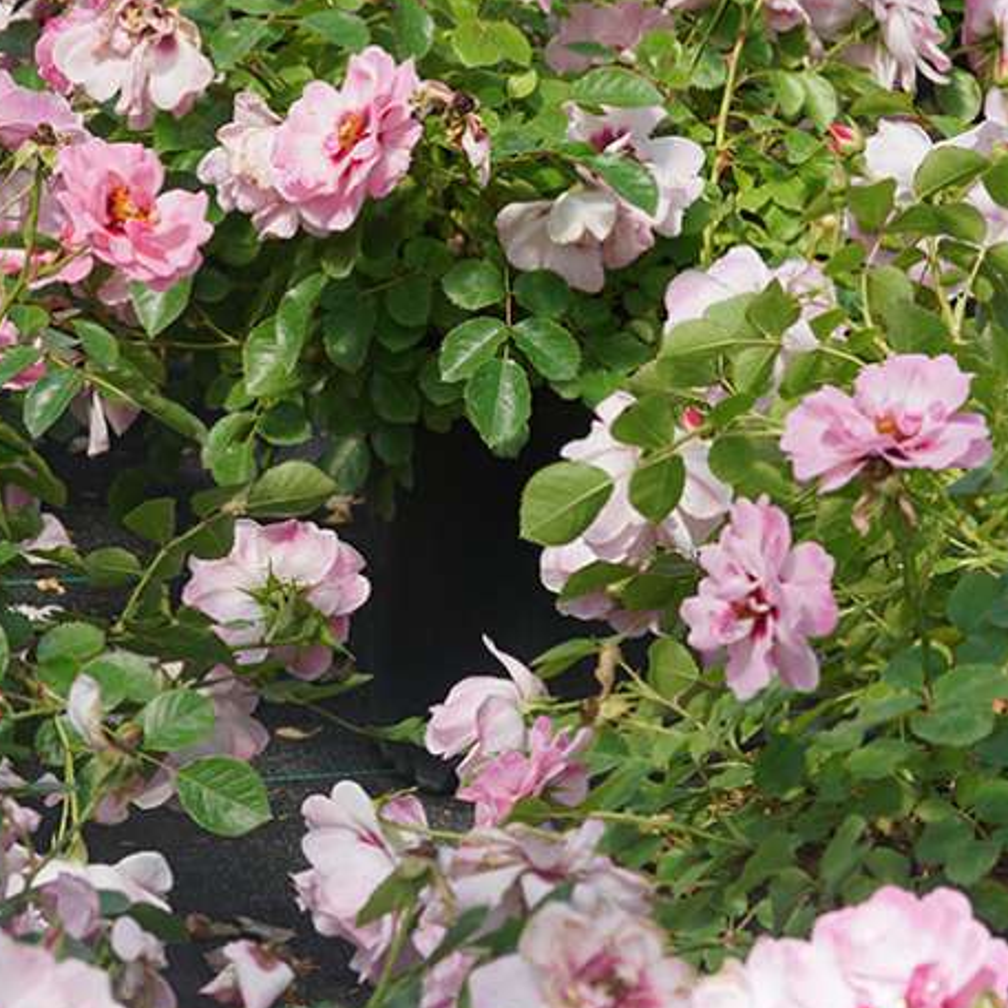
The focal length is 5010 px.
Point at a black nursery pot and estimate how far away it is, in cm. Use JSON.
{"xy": [458, 567], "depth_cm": 180.5}
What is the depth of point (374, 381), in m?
1.659
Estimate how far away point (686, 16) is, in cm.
169.8
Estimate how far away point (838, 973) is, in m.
1.178
